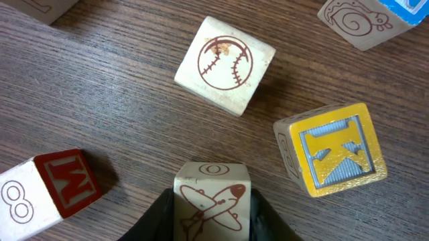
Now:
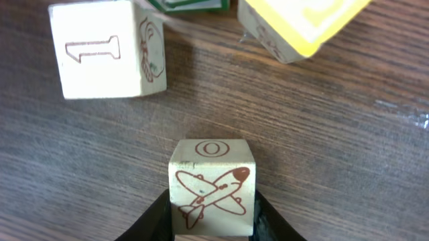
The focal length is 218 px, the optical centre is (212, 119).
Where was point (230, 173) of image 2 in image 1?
moved
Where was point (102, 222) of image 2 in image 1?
out of view
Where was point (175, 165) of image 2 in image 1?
moved
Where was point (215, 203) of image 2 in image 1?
moved
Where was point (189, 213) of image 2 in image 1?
moved
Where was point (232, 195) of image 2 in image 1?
moved
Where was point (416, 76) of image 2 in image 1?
out of view
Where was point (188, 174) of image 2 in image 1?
moved
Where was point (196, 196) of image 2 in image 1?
moved
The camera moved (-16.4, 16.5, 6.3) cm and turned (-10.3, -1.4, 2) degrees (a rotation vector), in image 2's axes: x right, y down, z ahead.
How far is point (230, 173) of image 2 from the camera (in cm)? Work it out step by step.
Match in image 1: it moved, so can't triangulate
Estimated depth ≈ 7.7 cm
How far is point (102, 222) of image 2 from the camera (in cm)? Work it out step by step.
Match in image 1: out of view, so can't triangulate
Estimated depth ≈ 12.0 cm
